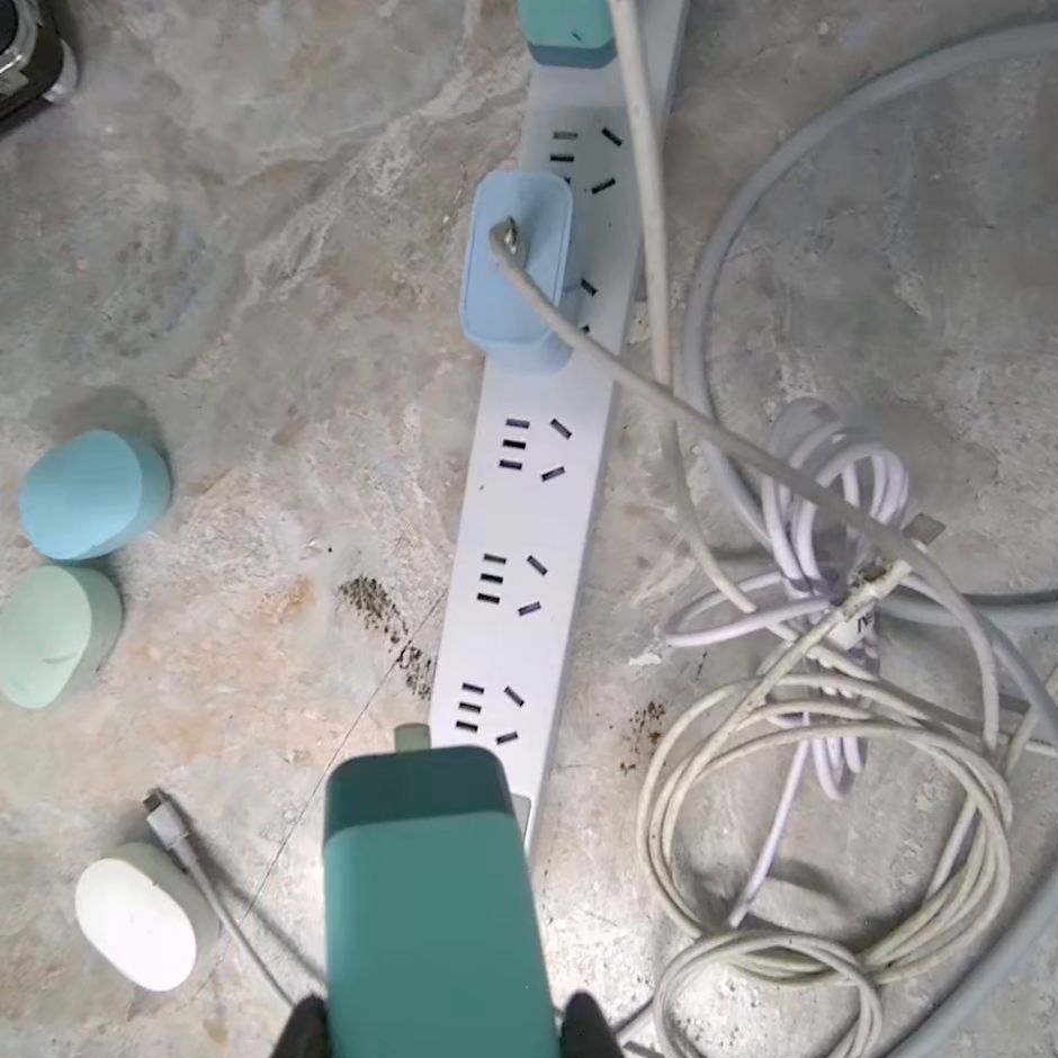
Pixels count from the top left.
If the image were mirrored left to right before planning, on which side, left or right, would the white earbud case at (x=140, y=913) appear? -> right
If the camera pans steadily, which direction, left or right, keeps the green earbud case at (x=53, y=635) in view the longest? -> left
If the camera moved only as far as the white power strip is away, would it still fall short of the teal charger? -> no
